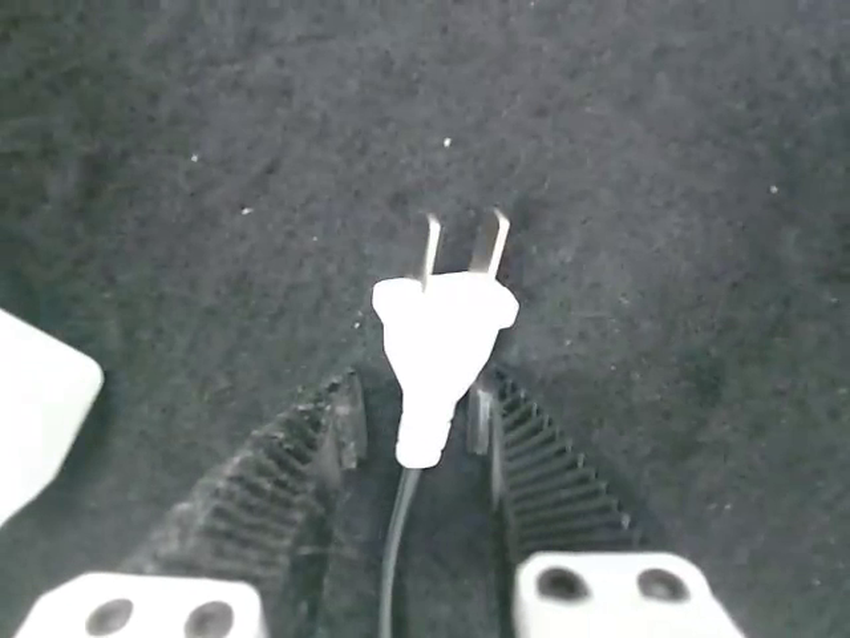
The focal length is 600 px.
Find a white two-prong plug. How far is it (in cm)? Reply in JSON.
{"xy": [444, 332], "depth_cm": 11.2}
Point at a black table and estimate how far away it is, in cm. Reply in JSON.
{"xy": [664, 160], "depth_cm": 11.2}
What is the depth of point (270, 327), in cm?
11.7
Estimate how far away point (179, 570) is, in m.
0.079
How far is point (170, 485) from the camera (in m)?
0.125
